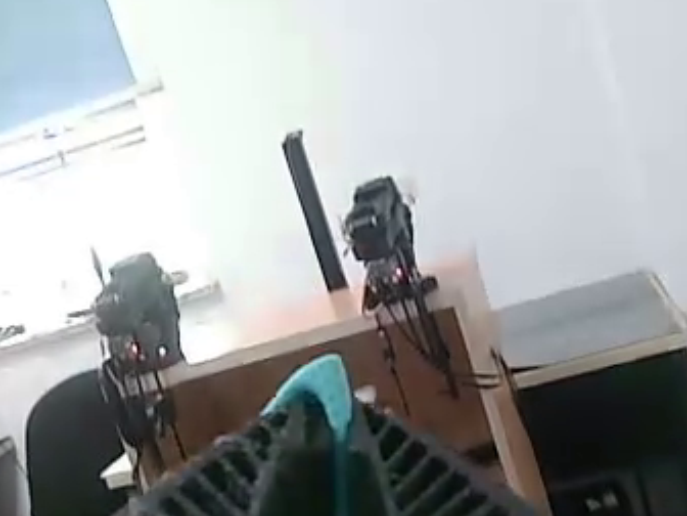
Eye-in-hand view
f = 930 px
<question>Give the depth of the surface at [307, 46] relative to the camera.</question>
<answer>1.48 meters, roughly.</answer>
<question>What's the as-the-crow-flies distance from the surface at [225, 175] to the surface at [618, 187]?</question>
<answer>Around 0.65 meters.</answer>
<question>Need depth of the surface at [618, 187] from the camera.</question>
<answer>Roughly 1.42 meters.</answer>
